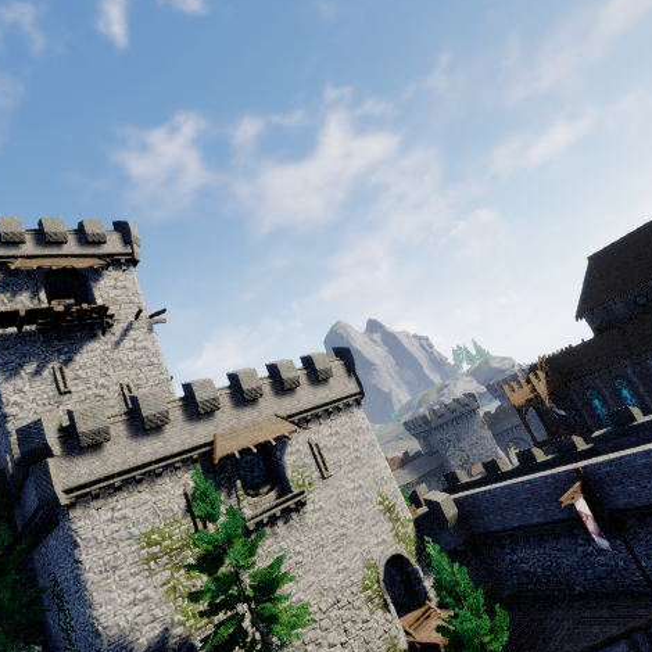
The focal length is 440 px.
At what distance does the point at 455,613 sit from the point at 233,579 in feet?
34.2

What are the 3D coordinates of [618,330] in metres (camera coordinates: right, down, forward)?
(29.95, 0.57, 46.42)

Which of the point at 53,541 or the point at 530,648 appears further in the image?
the point at 530,648

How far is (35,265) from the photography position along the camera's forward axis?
28.1 meters

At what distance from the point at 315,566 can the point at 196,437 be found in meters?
9.84

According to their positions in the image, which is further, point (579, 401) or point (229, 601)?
point (579, 401)

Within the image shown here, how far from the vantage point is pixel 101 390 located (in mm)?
27795

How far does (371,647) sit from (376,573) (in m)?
3.78

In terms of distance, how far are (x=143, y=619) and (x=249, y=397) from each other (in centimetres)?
1171

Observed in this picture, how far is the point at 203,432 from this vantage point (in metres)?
24.3

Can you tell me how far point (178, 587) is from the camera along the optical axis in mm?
20522

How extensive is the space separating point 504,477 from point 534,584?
687 cm

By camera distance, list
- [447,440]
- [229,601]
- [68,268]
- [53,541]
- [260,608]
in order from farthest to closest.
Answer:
[447,440] → [68,268] → [53,541] → [229,601] → [260,608]

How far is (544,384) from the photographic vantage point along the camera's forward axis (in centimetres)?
4595

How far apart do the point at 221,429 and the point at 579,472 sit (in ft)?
66.5

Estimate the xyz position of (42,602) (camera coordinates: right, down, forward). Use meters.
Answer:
(-17.40, 16.96, 26.81)

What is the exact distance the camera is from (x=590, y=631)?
75.5 ft

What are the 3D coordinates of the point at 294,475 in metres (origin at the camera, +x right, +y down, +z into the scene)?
(-1.94, 9.03, 26.75)

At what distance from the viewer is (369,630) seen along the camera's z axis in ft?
80.3

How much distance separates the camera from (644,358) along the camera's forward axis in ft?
144

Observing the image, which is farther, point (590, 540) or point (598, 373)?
point (598, 373)

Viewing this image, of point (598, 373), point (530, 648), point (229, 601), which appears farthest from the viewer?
point (598, 373)

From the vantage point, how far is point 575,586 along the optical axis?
2694 cm
